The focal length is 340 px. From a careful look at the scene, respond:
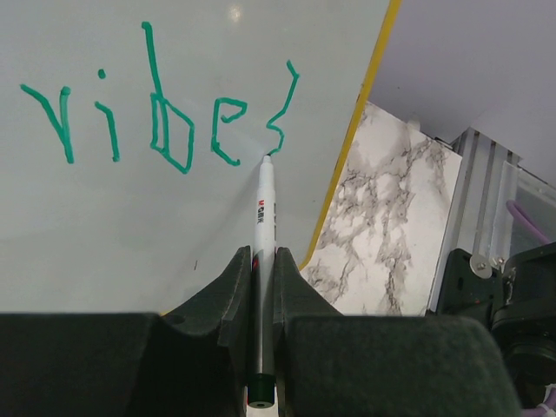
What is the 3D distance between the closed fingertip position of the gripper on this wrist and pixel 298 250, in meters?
0.142

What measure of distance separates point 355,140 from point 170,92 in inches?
12.92

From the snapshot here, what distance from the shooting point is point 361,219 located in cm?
38.9

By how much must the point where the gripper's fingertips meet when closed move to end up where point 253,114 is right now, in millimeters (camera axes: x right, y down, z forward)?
(-8, -70, 26)

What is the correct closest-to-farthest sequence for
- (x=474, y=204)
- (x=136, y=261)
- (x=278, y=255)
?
(x=278, y=255) < (x=136, y=261) < (x=474, y=204)

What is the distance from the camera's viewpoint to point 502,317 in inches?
9.85

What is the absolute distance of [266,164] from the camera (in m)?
0.191

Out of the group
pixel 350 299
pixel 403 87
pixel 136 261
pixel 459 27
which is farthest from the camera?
pixel 403 87

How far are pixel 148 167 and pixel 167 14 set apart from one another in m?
0.071

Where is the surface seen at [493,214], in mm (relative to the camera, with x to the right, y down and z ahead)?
(284, 2, 450)

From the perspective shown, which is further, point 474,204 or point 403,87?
point 403,87

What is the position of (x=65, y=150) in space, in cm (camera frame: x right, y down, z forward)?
(-9.4, -2.7, 14.8)

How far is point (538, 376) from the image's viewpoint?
9.54 inches

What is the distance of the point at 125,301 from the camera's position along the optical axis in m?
0.236

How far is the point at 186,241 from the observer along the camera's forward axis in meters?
0.220

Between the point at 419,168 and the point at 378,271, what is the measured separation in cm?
16.7

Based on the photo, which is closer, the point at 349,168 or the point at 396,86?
the point at 349,168

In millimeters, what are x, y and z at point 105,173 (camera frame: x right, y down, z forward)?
(-84, -19, 163)

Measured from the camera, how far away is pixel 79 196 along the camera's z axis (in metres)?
0.165

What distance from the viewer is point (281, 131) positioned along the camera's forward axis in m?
0.191

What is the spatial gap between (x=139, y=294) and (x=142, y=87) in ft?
0.492

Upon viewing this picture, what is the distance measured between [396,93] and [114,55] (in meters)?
0.461

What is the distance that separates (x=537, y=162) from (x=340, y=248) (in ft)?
1.178

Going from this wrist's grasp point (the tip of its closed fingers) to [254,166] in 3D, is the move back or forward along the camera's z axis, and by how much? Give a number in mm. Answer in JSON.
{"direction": "forward", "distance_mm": 51}

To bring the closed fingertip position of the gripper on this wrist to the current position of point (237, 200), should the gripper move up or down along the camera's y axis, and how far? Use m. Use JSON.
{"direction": "up", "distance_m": 0.027}

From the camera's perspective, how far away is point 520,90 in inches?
16.99

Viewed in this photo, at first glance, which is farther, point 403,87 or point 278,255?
point 403,87
